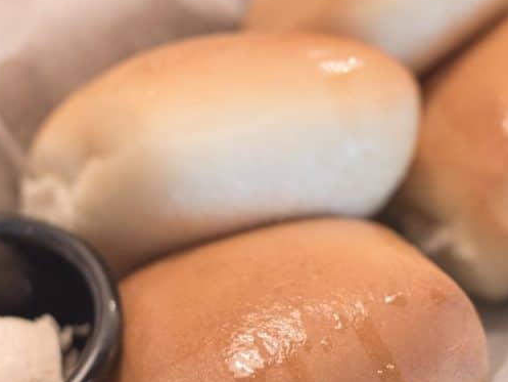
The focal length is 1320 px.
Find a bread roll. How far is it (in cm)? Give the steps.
Position in the image: (222, 139)
Edge pixels: (24, 187), (417, 99)
Span in pixels = √((417 − 24)² + (187 − 99)²) = 403 px
True span ≈ 8.7 cm
Depth = focal length × true span / span in pixels = 1320 × 8.7 / 403 = 28.5 cm
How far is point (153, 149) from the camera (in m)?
0.277
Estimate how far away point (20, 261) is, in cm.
28.5
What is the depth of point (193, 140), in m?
0.277
